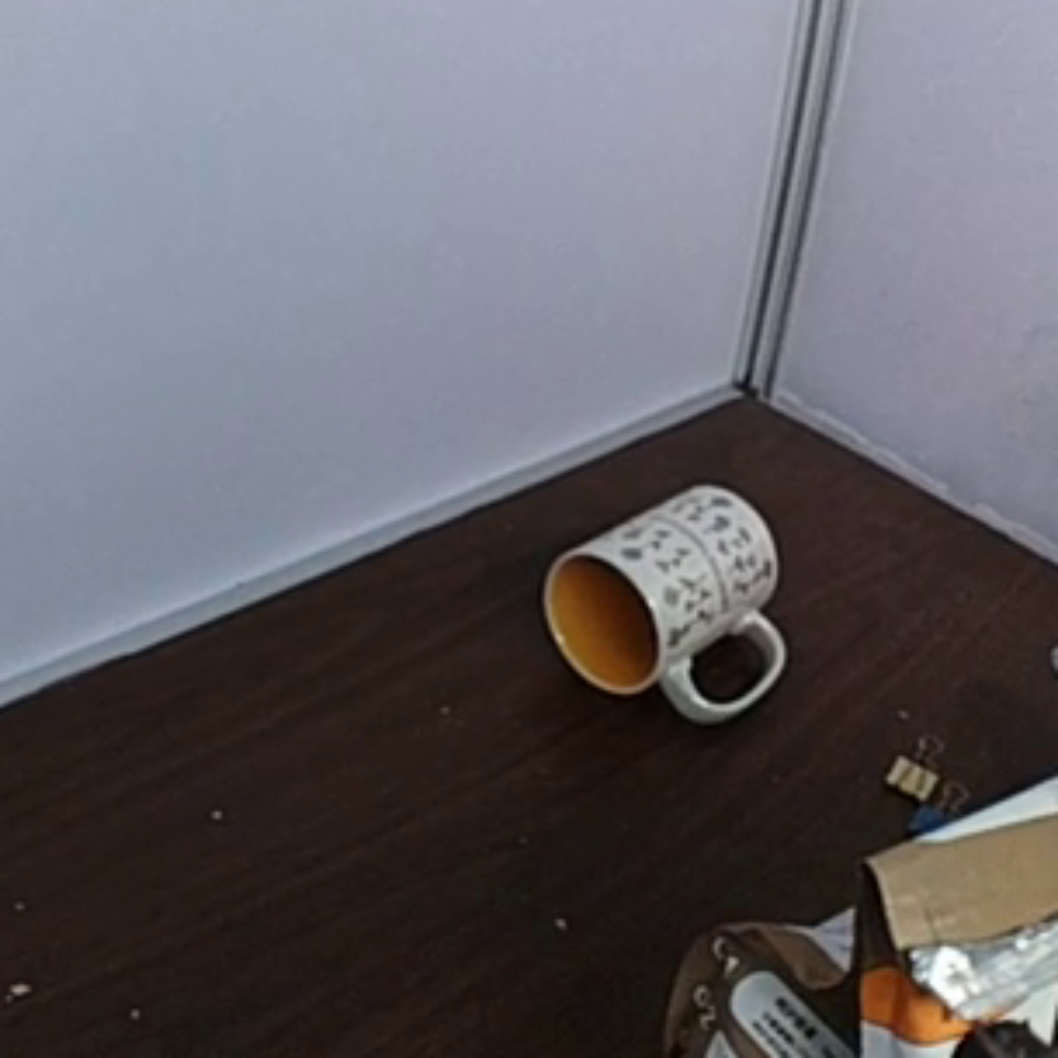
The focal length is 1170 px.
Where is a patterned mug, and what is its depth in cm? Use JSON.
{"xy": [678, 584], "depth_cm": 62.3}
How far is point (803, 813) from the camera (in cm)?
58.9
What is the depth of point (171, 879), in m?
0.529
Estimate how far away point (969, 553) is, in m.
0.804
